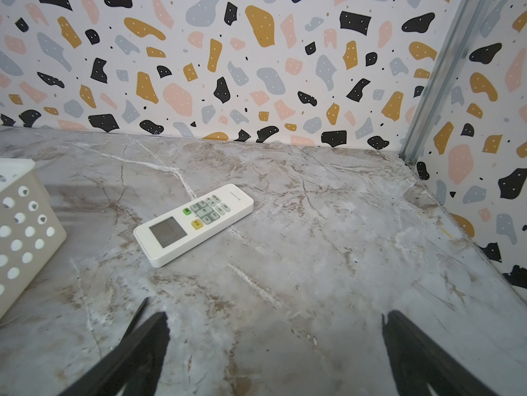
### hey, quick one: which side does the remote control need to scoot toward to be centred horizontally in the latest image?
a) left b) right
b

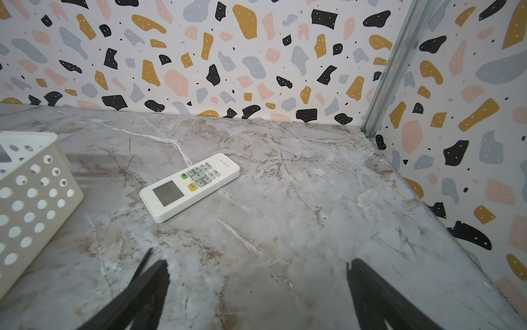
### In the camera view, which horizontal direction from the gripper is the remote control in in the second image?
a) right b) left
b

